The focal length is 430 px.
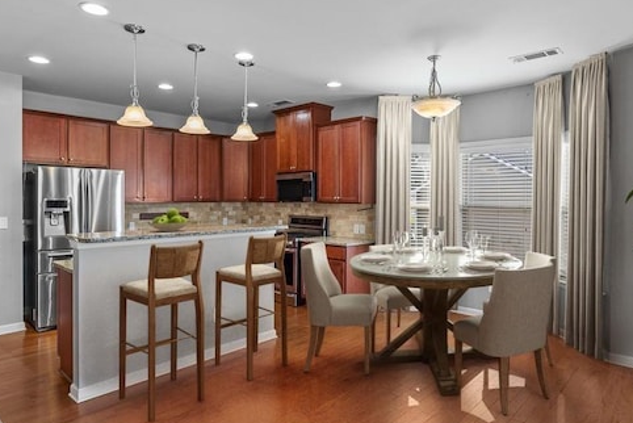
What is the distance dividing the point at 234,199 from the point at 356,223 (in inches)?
84.9

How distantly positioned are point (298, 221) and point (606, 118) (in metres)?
3.89

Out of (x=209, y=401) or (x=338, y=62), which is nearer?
(x=209, y=401)

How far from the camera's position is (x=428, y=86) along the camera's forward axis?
493 centimetres

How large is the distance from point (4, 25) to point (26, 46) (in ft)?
1.51

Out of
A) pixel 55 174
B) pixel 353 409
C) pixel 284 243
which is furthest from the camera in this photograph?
pixel 55 174

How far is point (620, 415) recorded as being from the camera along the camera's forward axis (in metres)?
2.96

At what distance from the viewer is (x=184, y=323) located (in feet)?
11.9

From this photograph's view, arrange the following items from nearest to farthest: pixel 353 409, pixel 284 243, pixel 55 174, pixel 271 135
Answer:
1. pixel 353 409
2. pixel 284 243
3. pixel 55 174
4. pixel 271 135

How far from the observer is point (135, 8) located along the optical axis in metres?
2.80

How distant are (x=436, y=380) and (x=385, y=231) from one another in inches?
91.8

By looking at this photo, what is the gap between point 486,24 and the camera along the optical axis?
317 cm

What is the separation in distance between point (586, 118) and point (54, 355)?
16.9 ft

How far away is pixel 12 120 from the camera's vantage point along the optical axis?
428 cm

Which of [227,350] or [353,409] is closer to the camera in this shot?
[353,409]

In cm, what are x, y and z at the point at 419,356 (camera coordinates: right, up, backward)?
(88, -124, -381)

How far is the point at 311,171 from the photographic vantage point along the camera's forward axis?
5856 mm

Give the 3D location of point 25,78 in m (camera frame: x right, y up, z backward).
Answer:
(-3.09, 1.41, -4.41)

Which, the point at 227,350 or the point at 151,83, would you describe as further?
the point at 151,83

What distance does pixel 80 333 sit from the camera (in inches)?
118

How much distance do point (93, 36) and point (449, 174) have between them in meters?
4.00

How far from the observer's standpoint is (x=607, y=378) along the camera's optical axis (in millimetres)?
3562

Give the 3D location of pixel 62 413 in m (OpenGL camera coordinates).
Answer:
(-1.65, -1.30, -2.77)
